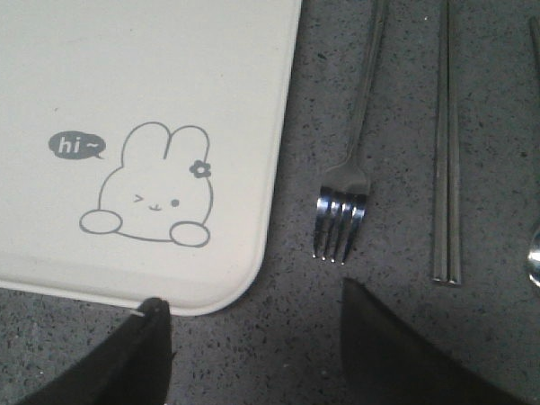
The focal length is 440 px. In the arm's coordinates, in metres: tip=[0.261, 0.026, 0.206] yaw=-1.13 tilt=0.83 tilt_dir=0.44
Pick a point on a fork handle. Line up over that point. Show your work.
Fork handle: at (376, 29)
Going straight down, the gripper lands at: (262, 371)
Error right in the image ~ 0.078 m
Error up in the image ~ 0.200 m
Image right, in the arm's axes = (cos(yaw), sin(yaw)) = (cos(-1.13), sin(-1.13)) = (0.427, -0.904)
Image up, in the arm's axes = (-sin(yaw), cos(yaw)) = (0.904, 0.427)
Move = error right * image right + error up * image up = 0.078 * (0.427, -0.904) + 0.200 * (0.904, 0.427) = (0.214, 0.015) m
New position = tip + move = (0.261, 0.026) + (0.214, 0.015) = (0.475, 0.041) m
Distance to move = sqrt(0.214**2 + 0.015**2) = 0.215 m
Lined up to begin with (within 0.02 m)? 0.215 >= 0.02, so no
